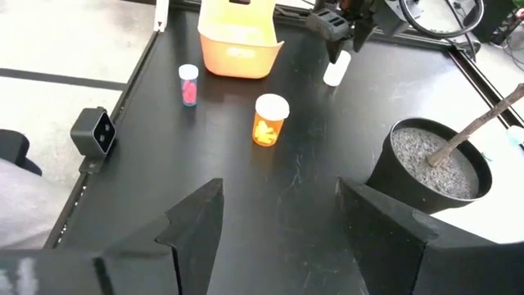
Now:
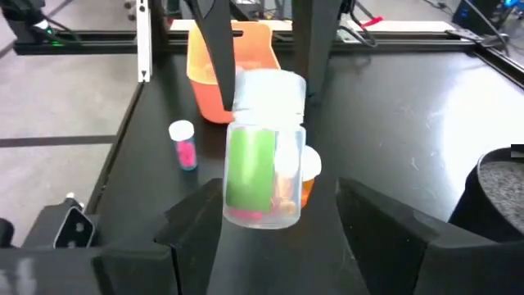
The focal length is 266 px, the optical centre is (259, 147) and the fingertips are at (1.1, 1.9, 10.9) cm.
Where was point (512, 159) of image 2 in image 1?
[423, 128]
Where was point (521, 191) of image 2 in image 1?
[419, 147]
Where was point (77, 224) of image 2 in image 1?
[105, 124]
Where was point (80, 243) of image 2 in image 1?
[106, 139]
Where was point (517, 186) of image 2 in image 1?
[418, 144]
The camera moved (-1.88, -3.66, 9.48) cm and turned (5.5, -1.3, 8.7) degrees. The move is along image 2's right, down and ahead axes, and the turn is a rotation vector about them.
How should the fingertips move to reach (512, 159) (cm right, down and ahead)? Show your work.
Match in image 1: (423, 128)
Lens distortion: small
With the camera's turn undone = (423, 128) rotated by (-5.5, 1.3, -8.7) degrees = (427, 128)
Parallax in x = 427 − 512 = -85 px
Pixels from centre = 427 − 259 = 168 px
Depth = (focal length × move right − pixels from centre × move ahead) / parallax = (266 × (-1.88) − 168 × 9.48) / (-85) = (-500.08 − 1592.64) / (-85) = -2092.72 / (-85) = 24.6 cm
Right of the camera ≈ 23.8 cm
Down from the camera ≈ 1.1 cm
Offset = (right, down, depth) − fingertips = (23.8, 1.1, 24.6) − (1.1, 1.9, 10.9) = (22.7, -0.8, 13.7) cm
Would closing now pinch that exact spot? no
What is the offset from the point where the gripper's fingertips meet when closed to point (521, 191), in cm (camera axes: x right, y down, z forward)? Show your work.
Match in image 1: (419, 147)
Lens distortion: small
With the camera's turn undone = (419, 147) rotated by (-5.5, 1.3, -8.7) degrees = (427, 148)
Parallax in x = 427 − 521 = -94 px
Pixels from centre = 427 − 259 = 168 px
Depth = (focal length × move right − pixels from centre × move ahead) / parallax = (266 × (-1.88) − 168 × 9.48) / (-94) = (-500.08 − 1592.64) / (-94) = -2092.72 / (-94) = 22.3 cm
Right of the camera ≈ 22.2 cm
Down from the camera ≈ 3.7 cm
Offset = (right, down, depth) − fingertips = (22.2, 3.7, 22.3) − (1.1, 1.9, 10.9) = (21.1, 1.8, 11.4) cm
Would closing now pinch that exact spot? no
